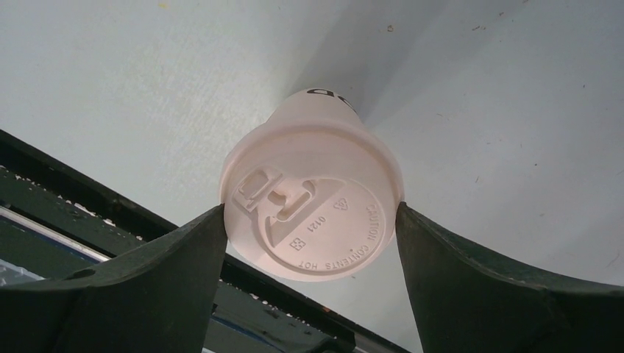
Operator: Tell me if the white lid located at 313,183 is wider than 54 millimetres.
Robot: yes
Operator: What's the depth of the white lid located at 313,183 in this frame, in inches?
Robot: approximately 5.3 inches
